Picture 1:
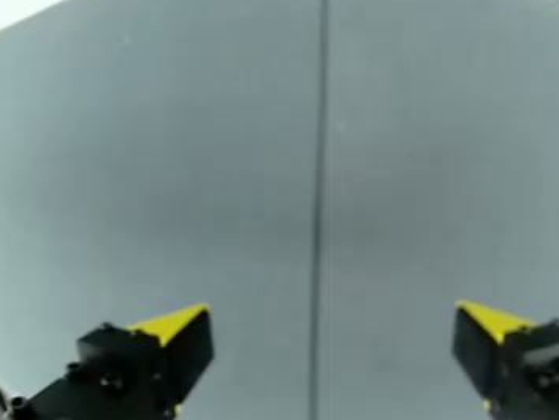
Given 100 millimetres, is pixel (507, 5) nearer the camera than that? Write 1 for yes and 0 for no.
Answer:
0
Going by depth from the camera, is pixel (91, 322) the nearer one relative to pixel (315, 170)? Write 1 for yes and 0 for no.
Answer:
0
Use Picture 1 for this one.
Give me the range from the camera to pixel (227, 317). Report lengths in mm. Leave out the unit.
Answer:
352
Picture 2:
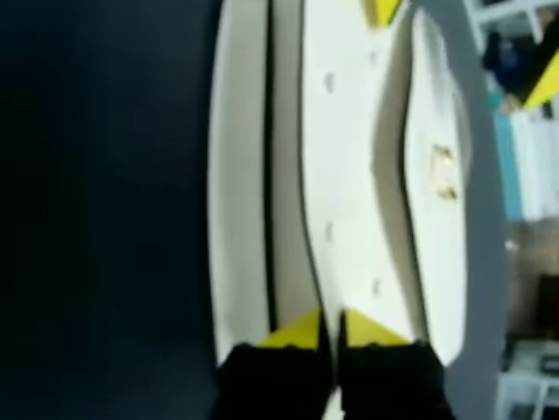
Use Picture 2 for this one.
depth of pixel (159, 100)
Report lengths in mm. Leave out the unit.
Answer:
123
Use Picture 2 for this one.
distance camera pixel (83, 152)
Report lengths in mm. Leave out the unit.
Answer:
105
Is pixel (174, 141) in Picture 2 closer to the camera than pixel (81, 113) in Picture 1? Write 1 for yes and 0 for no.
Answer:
1
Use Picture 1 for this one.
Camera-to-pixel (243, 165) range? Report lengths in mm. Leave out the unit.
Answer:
336
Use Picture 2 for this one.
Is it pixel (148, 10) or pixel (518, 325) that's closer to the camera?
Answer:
pixel (148, 10)
